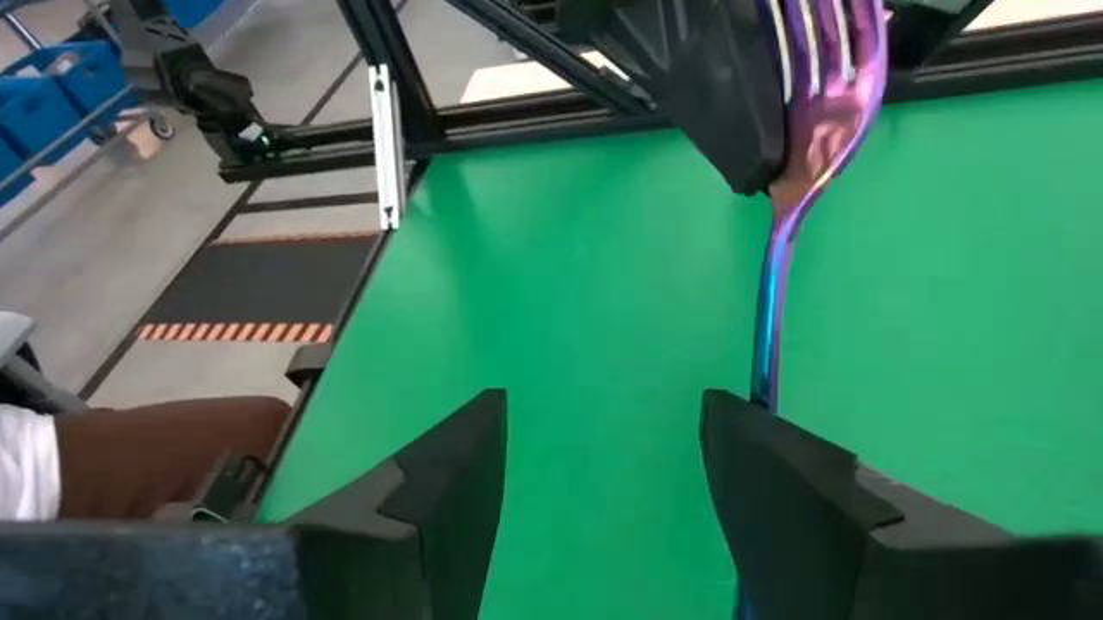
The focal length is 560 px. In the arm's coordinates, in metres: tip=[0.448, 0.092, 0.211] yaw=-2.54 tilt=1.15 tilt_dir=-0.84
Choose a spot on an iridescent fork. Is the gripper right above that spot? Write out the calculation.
Iridescent fork: at (785, 226)
Going straight down, the gripper lands: below the picture
Error right in the picture ≈ 0.041 m
Error up in the picture ≈ 0.029 m
Picture right, in the arm's axes = (cos(yaw), sin(yaw)) = (cos(-2.54), sin(-2.54)) = (-0.824, -0.566)
Picture up, in the arm's axes = (-sin(yaw), cos(yaw)) = (0.566, -0.824)
Move = error right × picture right + error up × picture up = 0.041 × (-0.824, -0.566) + 0.029 × (0.566, -0.824) = (-0.017, -0.047) m
Goal = tip + move = (0.448, 0.092) + (-0.017, -0.047) = (0.431, 0.045) m
Length of the move = √((-0.017)² + (-0.047)²) = 0.050 m
Lined up (within 0.02 m)? 0.050 ≥ 0.02, so no
